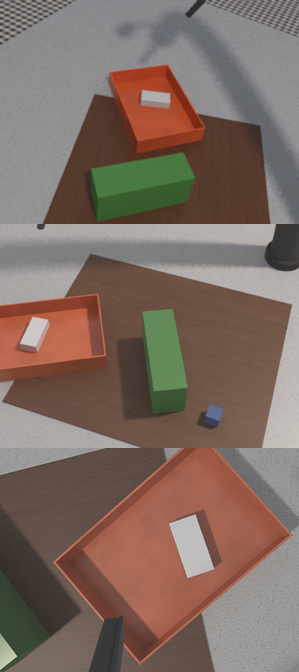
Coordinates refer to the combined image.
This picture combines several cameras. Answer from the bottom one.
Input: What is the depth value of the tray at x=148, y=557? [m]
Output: approx. 0.385 m
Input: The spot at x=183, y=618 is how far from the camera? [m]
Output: approx. 0.379 m
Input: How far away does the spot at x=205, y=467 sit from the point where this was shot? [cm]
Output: approx. 37.9 cm
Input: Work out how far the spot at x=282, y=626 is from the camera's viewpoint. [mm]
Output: approx. 376 mm
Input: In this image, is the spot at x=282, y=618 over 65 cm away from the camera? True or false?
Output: false
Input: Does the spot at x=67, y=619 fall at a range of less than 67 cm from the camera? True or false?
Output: true
